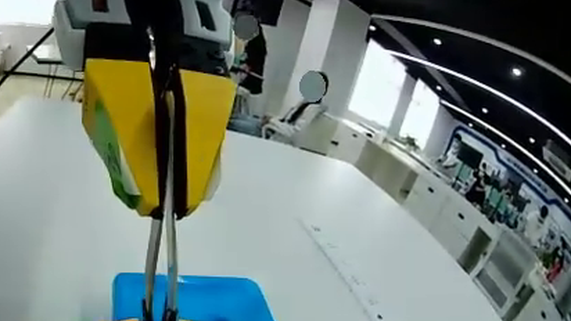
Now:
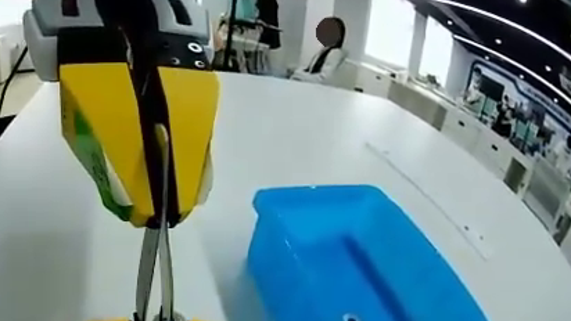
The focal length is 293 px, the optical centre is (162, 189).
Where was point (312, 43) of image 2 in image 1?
[295, 93]
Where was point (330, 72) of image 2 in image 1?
[305, 126]
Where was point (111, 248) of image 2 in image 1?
[9, 292]
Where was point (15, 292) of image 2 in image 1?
out of view
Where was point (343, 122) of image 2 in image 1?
[284, 190]
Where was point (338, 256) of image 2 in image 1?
out of view
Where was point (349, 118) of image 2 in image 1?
[295, 185]
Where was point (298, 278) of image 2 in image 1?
out of view
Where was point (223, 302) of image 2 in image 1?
out of view
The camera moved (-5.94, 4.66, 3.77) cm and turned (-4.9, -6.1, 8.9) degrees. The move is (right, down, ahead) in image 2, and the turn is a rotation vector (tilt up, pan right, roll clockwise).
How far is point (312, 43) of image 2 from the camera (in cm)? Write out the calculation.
Match in image 1: (295, 93)
Lens distortion: too large to triangulate
Depth ≈ 346.9 cm
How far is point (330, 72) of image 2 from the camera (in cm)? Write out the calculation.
Match in image 1: (305, 126)
Lens distortion: too large to triangulate
Depth ≈ 171.7 cm
